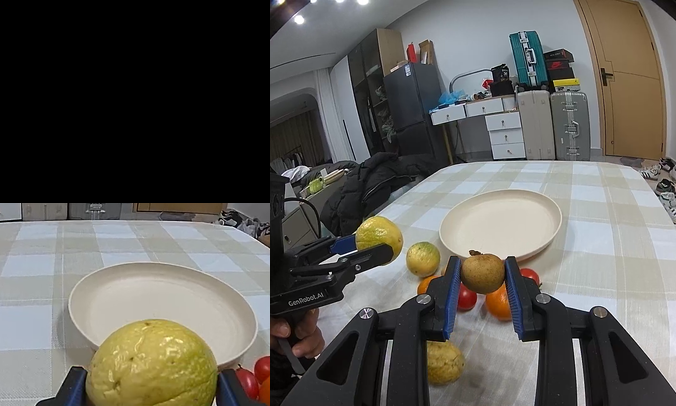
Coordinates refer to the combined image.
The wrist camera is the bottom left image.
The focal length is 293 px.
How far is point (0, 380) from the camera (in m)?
0.25
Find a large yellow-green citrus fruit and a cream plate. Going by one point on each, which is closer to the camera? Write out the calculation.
Large yellow-green citrus fruit: pixel (151, 382), depth ≈ 9.6 cm
Cream plate: pixel (107, 304), depth ≈ 38.3 cm
Comparison: 9.6 < 38.3
Closer to the camera: large yellow-green citrus fruit
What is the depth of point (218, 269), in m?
0.54
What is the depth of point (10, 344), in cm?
30.1
